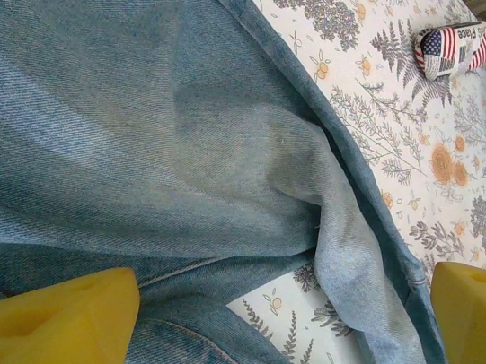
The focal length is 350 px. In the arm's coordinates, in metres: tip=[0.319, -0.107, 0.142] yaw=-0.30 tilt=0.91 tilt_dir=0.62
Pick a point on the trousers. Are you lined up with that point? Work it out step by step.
Trousers: at (164, 118)
Spot straight below the gripper: (150, 261)
Offset right in the picture ≈ 0.002 m
Offset up in the picture ≈ 0.077 m
Picture right, in the arm's axes = (cos(yaw), sin(yaw)) = (cos(-0.30), sin(-0.30)) = (0.955, -0.296)
Picture up, in the arm's axes = (-sin(yaw), cos(yaw)) = (0.296, 0.955)
Move = offset right · picture right + offset up · picture up = 0.002 · (0.955, -0.296) + 0.077 · (0.296, 0.955) = (0.025, 0.073) m
Goal = tip + move = (0.319, -0.107) + (0.025, 0.073) = (0.344, -0.034) m
Distance to move = √(0.025² + 0.073²) = 0.077 m
Lined up (within 0.02 m)? 0.077 ≥ 0.02, so no
